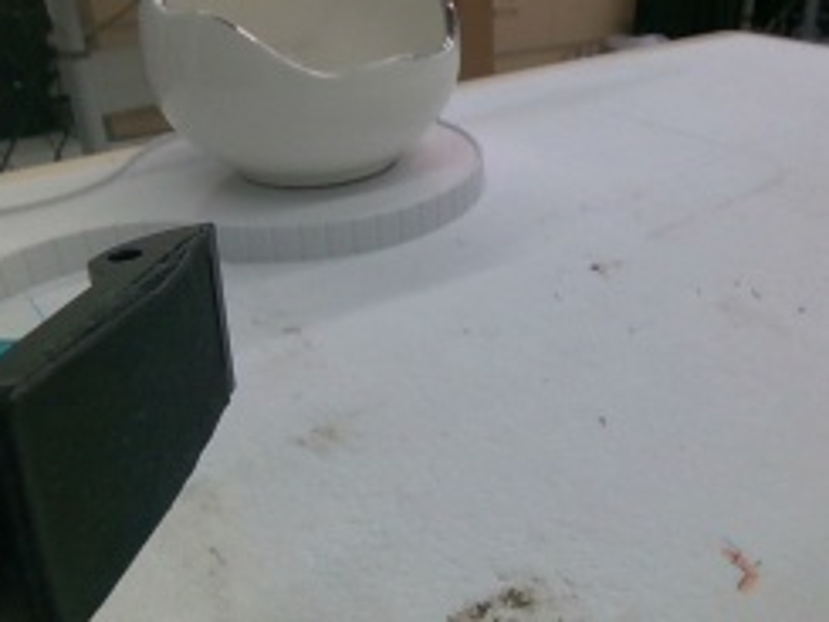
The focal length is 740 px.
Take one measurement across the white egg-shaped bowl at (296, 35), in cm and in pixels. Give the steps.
True size ≈ 12.3 cm
Edge pixels: (143, 5), (440, 108)
Size in the image = sqrt((440 - 143)^2 + (108 - 5)^2) = 314 px
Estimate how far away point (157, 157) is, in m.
0.36
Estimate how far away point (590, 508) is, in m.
0.17
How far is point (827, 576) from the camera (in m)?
0.16
